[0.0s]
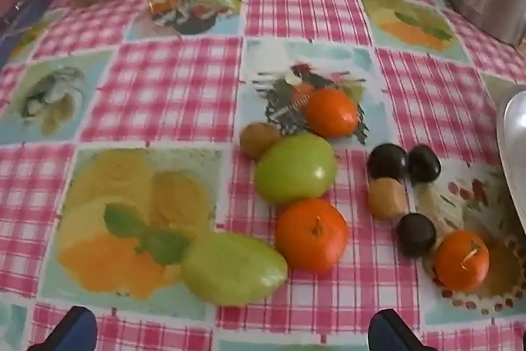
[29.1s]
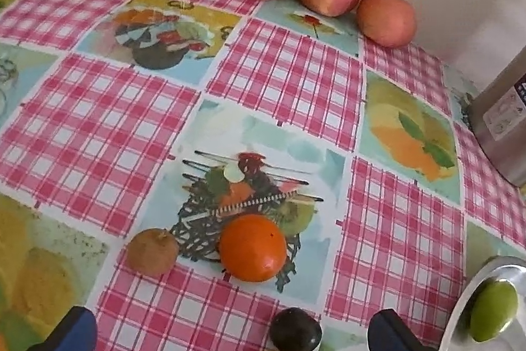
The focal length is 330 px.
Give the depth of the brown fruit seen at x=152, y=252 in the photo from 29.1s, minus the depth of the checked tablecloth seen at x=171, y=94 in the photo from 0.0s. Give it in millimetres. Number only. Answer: -92
